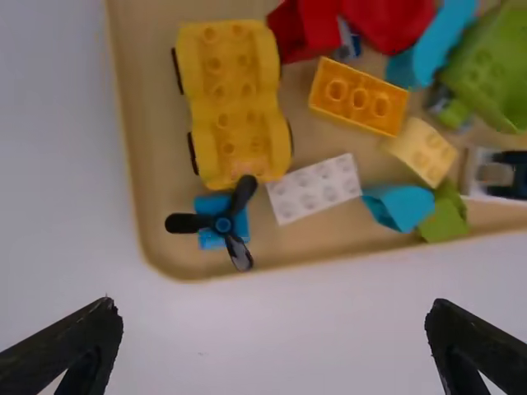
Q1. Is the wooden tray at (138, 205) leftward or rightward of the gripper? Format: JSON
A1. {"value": "left"}

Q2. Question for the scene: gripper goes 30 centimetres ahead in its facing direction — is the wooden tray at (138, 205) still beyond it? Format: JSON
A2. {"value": false}

